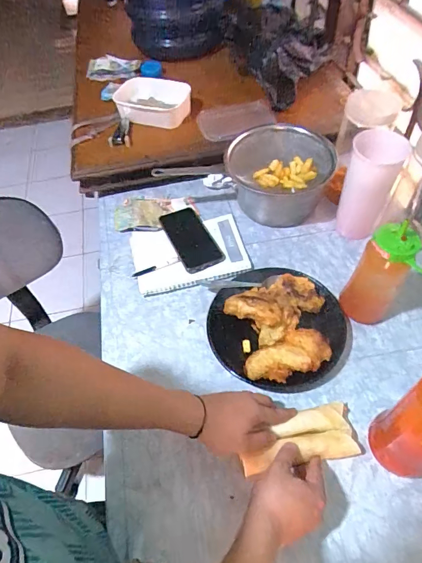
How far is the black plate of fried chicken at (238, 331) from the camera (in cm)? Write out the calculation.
Edges: (206, 330), (351, 330)
Real size ≈ 23.4 cm
Apparent size = 351 - 206 = 145 px
Focal length ≈ 390 px
Depth = focal length * real size / apparent size = 390 * 23.4 / 145 = 62.9 cm
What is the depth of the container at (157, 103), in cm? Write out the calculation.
Edges: (112, 95), (191, 109)
Real size ≈ 18.2 cm
Apparent size = sqrt((191 - 112)^2 + (109 - 95)^2) = 80 px
Depth = focal length * real size / apparent size = 390 * 18.2 / 80 = 88.7 cm
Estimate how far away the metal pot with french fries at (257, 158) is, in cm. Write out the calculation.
Edges: (224, 166), (337, 166)
Real size ≈ 23.2 cm
Apparent size = 337 - 224 = 113 px
Depth = focal length * real size / apparent size = 390 * 23.2 / 113 = 80.1 cm
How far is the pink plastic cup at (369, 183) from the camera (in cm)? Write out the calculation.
Edges: (390, 130), (341, 235)
Real size ≈ 20.6 cm
Apparent size = sqrt((390 - 341)^2 + (235 - 130)^2) = 116 px
Depth = focal length * real size / apparent size = 390 * 20.6 / 116 = 69.3 cm
